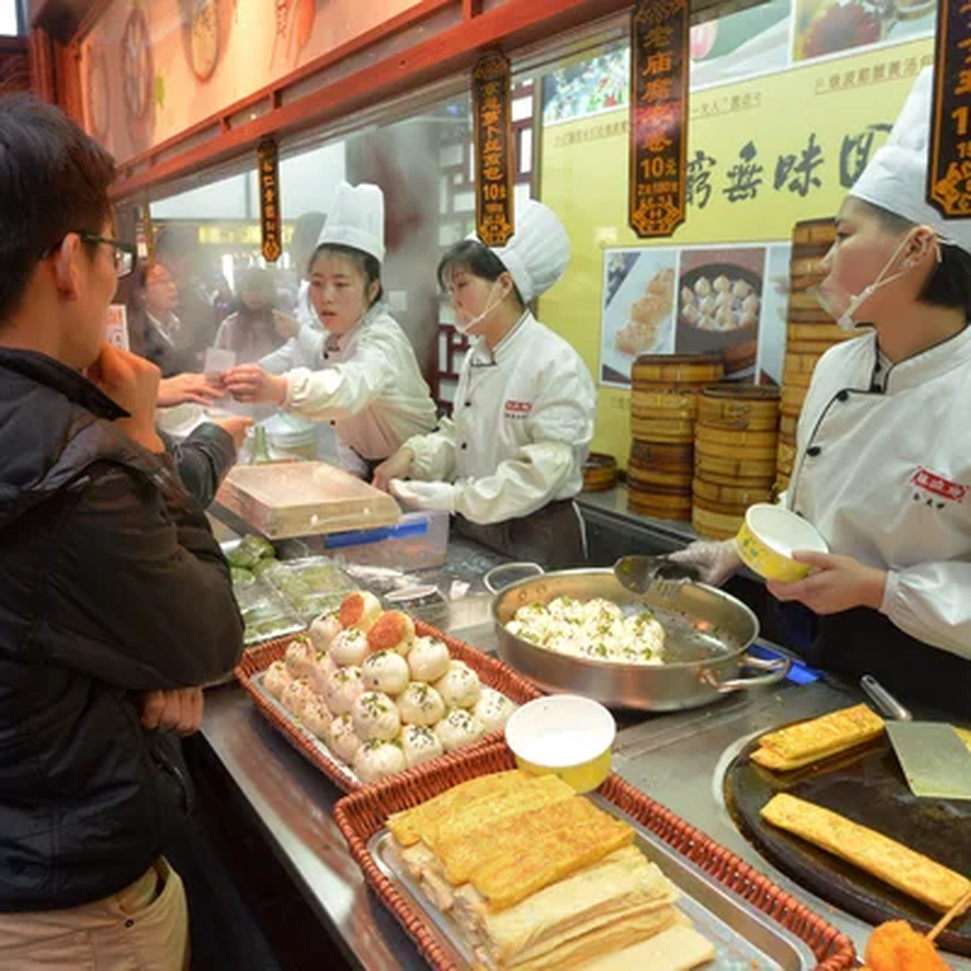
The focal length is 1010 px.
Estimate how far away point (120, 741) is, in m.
0.97
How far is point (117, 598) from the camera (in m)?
0.91
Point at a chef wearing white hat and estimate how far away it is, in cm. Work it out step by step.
Pixel: (938, 443)
Edges: (928, 74), (938, 705)
Apparent span = √((938 − 928)² + (705 − 74)²) = 631 px
Real span ≈ 79.5 cm
Distance from the camera = focal length × real span ÷ apparent span = 1010 × 79.5 ÷ 631 = 127.3 cm
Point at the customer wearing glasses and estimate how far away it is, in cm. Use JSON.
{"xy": [13, 559], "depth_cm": 87.5}
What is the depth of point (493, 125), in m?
1.48
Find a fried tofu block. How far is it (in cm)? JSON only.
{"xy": [872, 853], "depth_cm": 94.6}
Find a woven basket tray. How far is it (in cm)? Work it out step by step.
Pixel: (321, 751)
Edges: (258, 712), (540, 695)
Apparent span = √((540 − 258)² + (712 − 695)²) = 283 px
Real span ≈ 35.0 cm
Distance from the camera = focal length × real span ÷ apparent span = 1010 × 35.0 ÷ 283 = 124.9 cm
